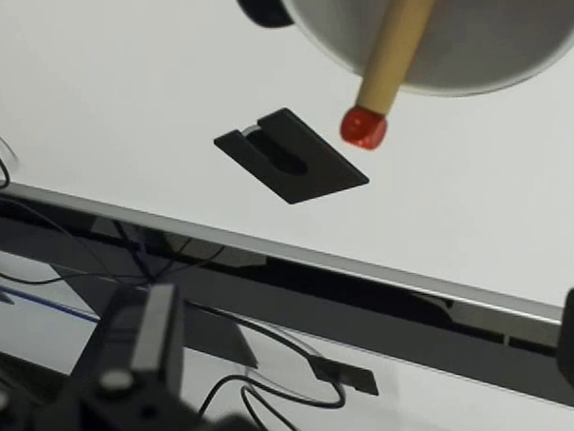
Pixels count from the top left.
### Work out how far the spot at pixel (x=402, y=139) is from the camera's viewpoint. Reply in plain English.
The camera is 39.7 cm from the spot at pixel (x=402, y=139).

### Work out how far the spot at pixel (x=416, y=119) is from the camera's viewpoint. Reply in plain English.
The camera is 37.8 cm from the spot at pixel (x=416, y=119).

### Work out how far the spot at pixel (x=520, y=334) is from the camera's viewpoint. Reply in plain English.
The camera is 58.3 cm from the spot at pixel (x=520, y=334).

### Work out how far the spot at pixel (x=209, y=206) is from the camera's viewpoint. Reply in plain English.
The camera is 54.5 cm from the spot at pixel (x=209, y=206).

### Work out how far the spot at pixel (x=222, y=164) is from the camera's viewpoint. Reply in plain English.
The camera is 48.3 cm from the spot at pixel (x=222, y=164).

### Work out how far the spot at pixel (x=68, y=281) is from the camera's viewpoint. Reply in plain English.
The camera is 83.0 cm from the spot at pixel (x=68, y=281).

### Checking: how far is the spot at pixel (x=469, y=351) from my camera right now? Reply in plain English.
That's 62.8 cm.

